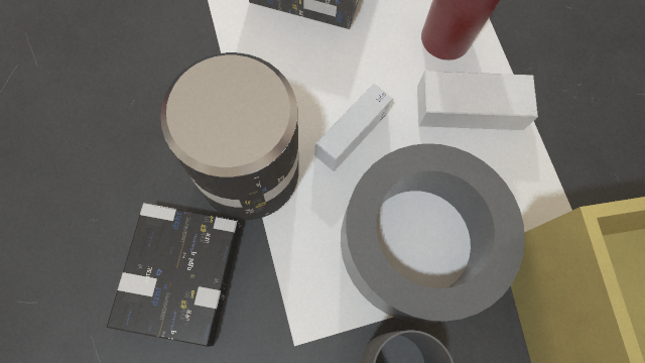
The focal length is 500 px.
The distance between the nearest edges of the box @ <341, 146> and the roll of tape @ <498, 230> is 2.4 centimeters.
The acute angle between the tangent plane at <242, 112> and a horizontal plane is 0°.
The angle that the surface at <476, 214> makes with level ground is 90°.
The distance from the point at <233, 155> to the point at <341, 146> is 11.2 centimeters.
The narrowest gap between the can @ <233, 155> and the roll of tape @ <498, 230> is 4.1 centimeters.
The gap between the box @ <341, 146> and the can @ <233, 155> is 1.4 centimeters.
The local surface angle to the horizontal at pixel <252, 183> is 90°.
